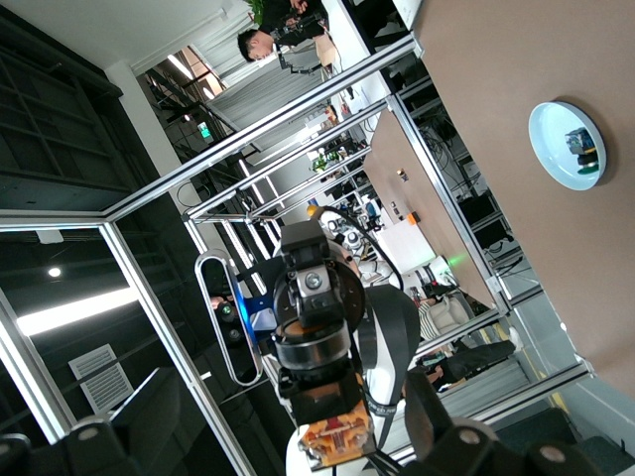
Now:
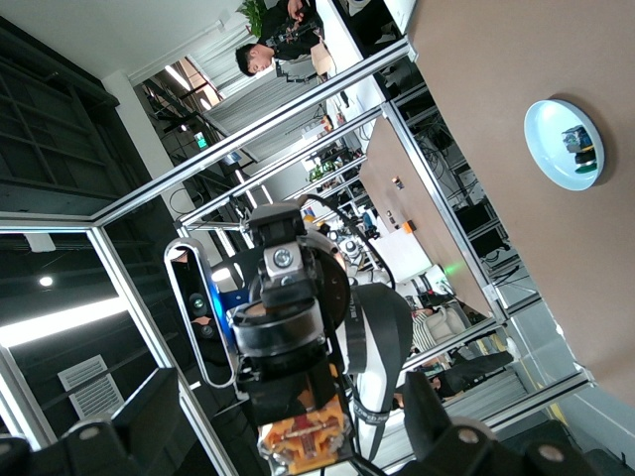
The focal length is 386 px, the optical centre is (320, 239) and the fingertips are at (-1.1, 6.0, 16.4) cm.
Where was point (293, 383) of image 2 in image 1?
[327, 392]
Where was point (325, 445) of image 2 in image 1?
[353, 442]
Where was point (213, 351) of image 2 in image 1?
[241, 353]
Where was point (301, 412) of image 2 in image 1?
[333, 415]
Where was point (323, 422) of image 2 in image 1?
[352, 423]
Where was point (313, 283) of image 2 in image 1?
[341, 305]
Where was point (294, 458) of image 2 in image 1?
[326, 453]
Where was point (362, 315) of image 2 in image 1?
[373, 316]
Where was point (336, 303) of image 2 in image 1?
[353, 311]
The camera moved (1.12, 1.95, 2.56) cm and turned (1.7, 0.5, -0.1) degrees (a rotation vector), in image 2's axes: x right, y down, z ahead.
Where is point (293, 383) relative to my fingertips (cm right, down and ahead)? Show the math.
Same point in image 1: (327, 392)
Lens distortion: small
Without the rotation = (327, 392) rotated by (-1.7, -0.5, 0.1) degrees = (323, 405)
Disparity in x = 323 - 293 = 30 px
Pixels from centre = 323 - 320 = 3 px
Depth = (focal length * move right - pixels from centre * move ahead) / disparity = (386 * 1.12 - 3 * 2.56) / 30 = (432.32 - 7.68) / 30 = 424.64 / 30 = 14.2 cm
Right of the camera = (x - centre x) * depth / focal length = (293 - 320) * 14.2 / 386 = -1.0 cm
Down from the camera = (y - centre y) * depth / focal length = (383 - 239) * 14.2 / 386 = 5.3 cm
Offset = (right, down, depth) - fingertips = (-1.0, 5.3, 14.2) - (-1.1, 6.0, 16.4) = (0.1, -0.7, -2.2) cm
Between the fingers? yes
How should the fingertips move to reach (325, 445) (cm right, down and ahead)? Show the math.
Same point in image 1: (353, 442)
Lens distortion: small
Without the rotation = (353, 442) rotated by (-1.7, -0.5, 0.1) degrees = (350, 457)
Disparity in x = 350 - 325 = 25 px
Pixels from centre = 350 - 320 = 30 px
Depth = (focal length * move right - pixels from centre * move ahead) / disparity = (386 * 1.12 - 30 * 2.56) / 25 = (432.32 - 76.8) / 25 = 355.52 / 25 = 14.2 cm
Right of the camera = (x - centre x) * depth / focal length = (325 - 320) * 14.2 / 386 = 0.2 cm
Down from the camera = (y - centre y) * depth / focal length = (445 - 239) * 14.2 / 386 = 7.6 cm
Offset = (right, down, depth) - fingertips = (0.2, 7.6, 14.2) - (-1.1, 6.0, 16.4) = (1.3, 1.6, -2.2) cm
Between the fingers? maybe
